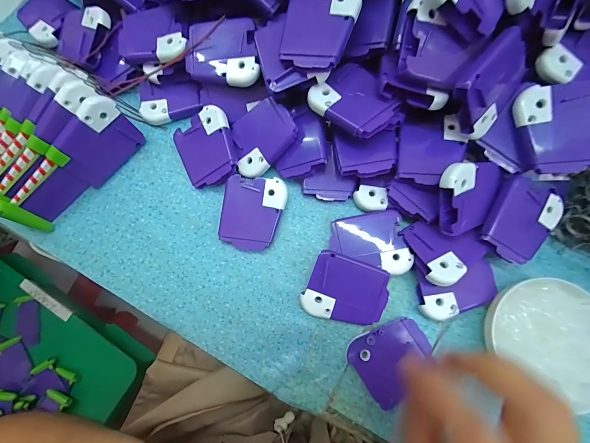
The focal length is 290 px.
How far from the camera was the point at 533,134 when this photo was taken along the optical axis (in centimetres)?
20.8

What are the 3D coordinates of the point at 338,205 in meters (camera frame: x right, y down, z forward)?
(0.039, -0.014, 0.257)

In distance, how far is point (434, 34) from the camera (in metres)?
0.192

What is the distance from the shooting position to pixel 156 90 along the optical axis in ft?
0.886

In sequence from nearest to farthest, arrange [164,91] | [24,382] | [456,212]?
[456,212], [164,91], [24,382]

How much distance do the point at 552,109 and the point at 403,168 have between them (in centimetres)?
10.7

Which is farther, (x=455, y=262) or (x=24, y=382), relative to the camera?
(x=24, y=382)

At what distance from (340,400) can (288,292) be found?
0.090 meters

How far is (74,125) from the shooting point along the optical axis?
8.84 inches

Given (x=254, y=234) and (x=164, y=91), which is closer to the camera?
(x=254, y=234)

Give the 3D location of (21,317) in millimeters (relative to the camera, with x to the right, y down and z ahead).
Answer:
(-495, 173, 524)

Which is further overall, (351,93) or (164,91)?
(164,91)

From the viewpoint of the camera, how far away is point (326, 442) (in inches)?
12.65

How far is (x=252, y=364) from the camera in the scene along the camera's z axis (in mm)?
228

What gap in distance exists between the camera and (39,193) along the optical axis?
0.231 meters

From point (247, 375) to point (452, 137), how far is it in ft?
0.809

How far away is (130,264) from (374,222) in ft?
0.688

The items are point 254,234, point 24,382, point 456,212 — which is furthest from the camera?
point 24,382

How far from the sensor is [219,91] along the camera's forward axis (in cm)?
25.4

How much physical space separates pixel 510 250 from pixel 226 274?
228 millimetres

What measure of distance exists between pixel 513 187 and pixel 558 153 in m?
0.034

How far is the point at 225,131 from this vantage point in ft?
0.808

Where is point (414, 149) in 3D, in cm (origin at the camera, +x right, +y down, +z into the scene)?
(9.6, -5.8, 23.2)
